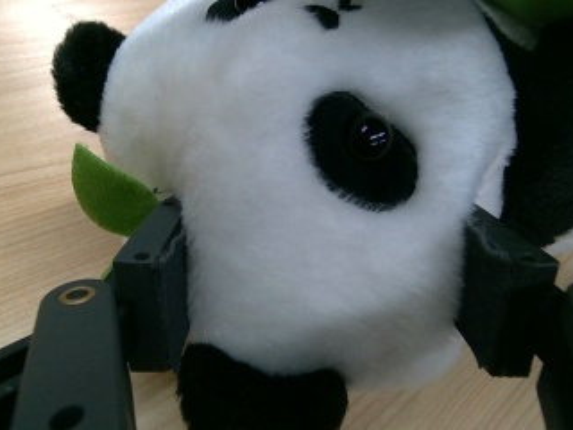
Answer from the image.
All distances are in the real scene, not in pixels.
How far is the spot at [58, 176] located from the spot at [505, 291]? Round it. Use a full sentence.
Answer:
The straight-line distance between the spot at [58, 176] and the spot at [505, 291] is 17 cm.
Camera distance of the spot at [271, 31]? Round it. Use a full sentence.
Answer:
Along the camera's viewing axis, the spot at [271, 31] is 9 cm out.
I want to know how far the spot at [231, 74] is from the camera. Round it. Use a full sentence.
Answer:
The photo places the spot at [231, 74] at a depth of 9 cm.
Checking: how far is the spot at [230, 156] from my camera right now? Round it. Use a full sentence.
Answer:
Looking through the camera, the spot at [230, 156] is about 9 cm away.
Camera distance of the spot at [505, 291]? Round it. Use a full sentence.
Answer:
From the viewpoint of this photo, the spot at [505, 291] is 7 cm away.
Is the distance from the camera to the spot at [341, 52] smaller than the distance from the camera to the spot at [58, 176]? (yes/no)
Answer:
yes
I need the actual distance from the spot at [271, 31] to the spot at [230, 156], not the on-screen one. Round it. Use a full sentence.
Answer:
The vector from the spot at [271, 31] to the spot at [230, 156] has a length of 3 cm.
Tell me the distance from the camera to the spot at [276, 205]. Round it. Use a full sentence.
Answer:
The range from the camera to the spot at [276, 205] is 9 cm.
